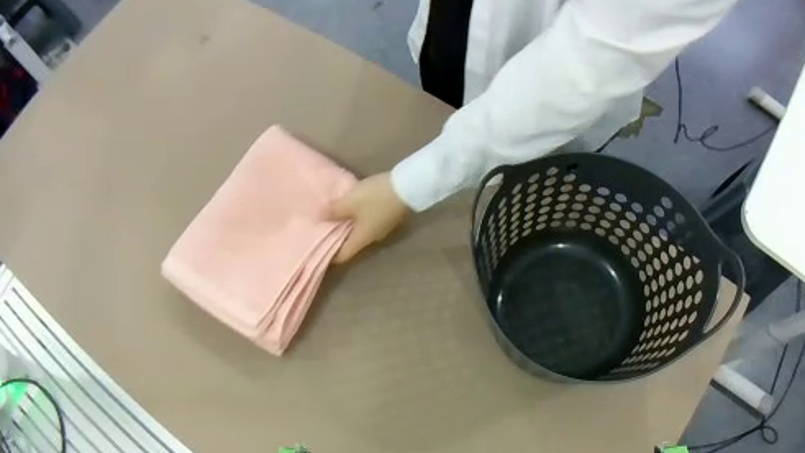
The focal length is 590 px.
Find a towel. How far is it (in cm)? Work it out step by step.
Pixel: (258, 240)
Edge pixels: (216, 317), (322, 154)
Apparent span = √((322 − 216)² + (317 − 154)²) = 194 px
Actual span ≈ 25.0 cm
Distance = focal length × actual span / apparent span = 590 × 25.0 / 194 = 76.0 cm
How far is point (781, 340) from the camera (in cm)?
115.8
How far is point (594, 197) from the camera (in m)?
0.665
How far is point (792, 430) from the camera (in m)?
1.606
